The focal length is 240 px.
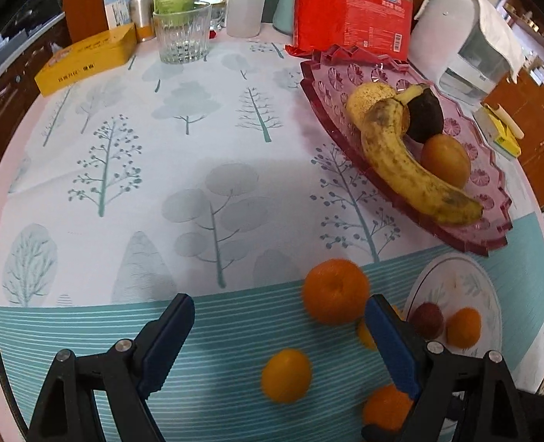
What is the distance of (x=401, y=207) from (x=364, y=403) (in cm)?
15.0

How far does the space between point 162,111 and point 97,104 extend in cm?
10.9

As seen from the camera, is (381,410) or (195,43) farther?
(195,43)

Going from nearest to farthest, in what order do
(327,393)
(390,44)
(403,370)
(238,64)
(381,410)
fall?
(403,370)
(381,410)
(327,393)
(238,64)
(390,44)

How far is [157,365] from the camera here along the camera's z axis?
0.07 metres

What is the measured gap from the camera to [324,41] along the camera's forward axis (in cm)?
28.1

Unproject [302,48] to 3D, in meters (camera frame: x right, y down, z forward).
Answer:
(0.044, -0.266, 0.294)

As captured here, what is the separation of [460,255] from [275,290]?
0.713 feet

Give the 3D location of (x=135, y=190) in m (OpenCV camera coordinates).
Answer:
(-0.117, -0.027, 0.179)

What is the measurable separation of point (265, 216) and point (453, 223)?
13.9 cm

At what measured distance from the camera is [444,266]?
0.20m

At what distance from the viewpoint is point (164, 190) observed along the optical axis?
0.18 m

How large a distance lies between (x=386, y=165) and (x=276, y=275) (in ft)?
0.37

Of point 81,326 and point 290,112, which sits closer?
point 81,326

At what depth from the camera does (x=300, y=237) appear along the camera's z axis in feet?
0.60

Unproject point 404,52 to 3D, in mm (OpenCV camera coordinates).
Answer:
(271, -357, 345)

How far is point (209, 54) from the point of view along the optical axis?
28.6 cm

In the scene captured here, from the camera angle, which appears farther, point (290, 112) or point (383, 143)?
point (290, 112)

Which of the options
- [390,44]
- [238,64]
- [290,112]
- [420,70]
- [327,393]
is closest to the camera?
[327,393]

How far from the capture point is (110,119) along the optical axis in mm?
209

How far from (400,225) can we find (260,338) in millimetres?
163

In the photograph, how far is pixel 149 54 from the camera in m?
0.28

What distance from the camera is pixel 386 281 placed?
18.0 centimetres
